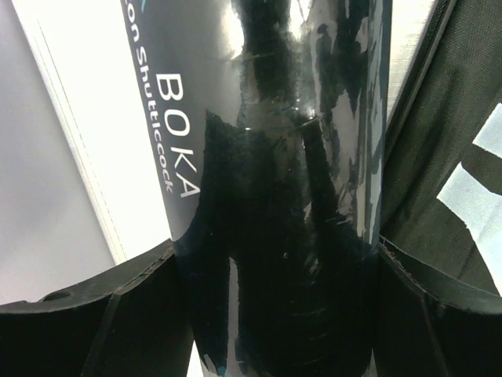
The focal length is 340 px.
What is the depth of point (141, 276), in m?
0.088
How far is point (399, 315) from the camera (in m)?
0.088
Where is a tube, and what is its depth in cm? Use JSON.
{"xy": [263, 72], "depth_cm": 6.6}
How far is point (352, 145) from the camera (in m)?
0.077
